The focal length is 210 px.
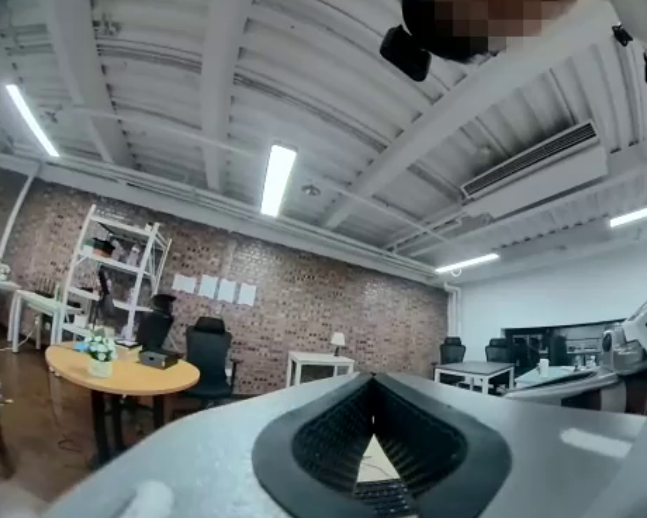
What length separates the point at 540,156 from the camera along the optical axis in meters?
1.108

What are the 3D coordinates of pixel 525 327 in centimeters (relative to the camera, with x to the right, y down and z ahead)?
(362.8, 124.5, 267.9)

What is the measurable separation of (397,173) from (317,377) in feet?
9.798

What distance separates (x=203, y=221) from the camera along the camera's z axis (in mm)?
2975

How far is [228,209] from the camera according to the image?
287.6cm

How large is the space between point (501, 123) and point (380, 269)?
3.005 meters

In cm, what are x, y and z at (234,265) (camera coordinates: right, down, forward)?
(-127.9, 8.2, 302.4)

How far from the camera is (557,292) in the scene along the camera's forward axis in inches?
89.41

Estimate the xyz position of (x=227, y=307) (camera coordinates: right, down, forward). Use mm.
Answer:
(-1335, 647, 2844)

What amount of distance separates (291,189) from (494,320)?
14.495ft

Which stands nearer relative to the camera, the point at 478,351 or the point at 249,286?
the point at 249,286

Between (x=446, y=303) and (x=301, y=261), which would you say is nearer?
(x=301, y=261)

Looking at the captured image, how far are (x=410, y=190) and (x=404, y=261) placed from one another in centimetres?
155.4

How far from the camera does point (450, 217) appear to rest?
2.382m

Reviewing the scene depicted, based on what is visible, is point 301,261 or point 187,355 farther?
point 301,261

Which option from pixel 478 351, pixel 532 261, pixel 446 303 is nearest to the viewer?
pixel 532 261

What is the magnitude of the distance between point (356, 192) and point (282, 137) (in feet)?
3.266

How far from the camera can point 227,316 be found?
2821 mm

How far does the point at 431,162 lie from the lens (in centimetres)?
195.5

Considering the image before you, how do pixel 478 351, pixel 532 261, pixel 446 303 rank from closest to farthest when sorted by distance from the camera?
1. pixel 532 261
2. pixel 478 351
3. pixel 446 303

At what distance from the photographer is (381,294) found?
3.798m

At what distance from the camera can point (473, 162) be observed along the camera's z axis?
1760 millimetres

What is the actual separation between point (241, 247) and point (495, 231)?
4075 millimetres
